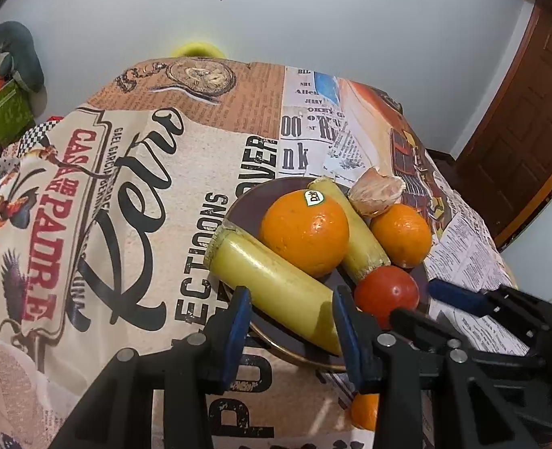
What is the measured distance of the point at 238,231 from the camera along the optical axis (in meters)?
0.15

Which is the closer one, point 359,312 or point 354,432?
point 359,312

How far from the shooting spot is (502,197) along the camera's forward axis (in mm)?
1304

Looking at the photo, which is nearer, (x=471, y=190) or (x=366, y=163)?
(x=366, y=163)

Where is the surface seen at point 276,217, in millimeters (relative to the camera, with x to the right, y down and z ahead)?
(0, -5, 169)

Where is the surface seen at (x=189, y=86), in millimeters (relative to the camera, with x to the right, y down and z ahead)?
(-142, -219, 335)

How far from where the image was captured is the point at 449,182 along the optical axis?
158.9cm

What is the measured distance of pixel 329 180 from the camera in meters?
0.24

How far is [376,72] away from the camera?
44.88 inches

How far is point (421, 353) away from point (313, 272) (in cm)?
10.2

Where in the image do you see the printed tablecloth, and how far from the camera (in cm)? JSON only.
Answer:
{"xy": [92, 211], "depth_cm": 19.0}

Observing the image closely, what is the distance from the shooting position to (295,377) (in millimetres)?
144

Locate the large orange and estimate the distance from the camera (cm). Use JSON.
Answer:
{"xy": [305, 238], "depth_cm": 15.9}

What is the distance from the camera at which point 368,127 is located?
37.1 centimetres

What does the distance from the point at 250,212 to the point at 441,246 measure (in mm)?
230

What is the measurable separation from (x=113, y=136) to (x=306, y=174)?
255 millimetres

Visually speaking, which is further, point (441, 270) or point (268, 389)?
point (441, 270)

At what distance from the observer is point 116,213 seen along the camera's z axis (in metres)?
0.19

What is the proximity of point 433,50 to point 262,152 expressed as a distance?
1.55 meters
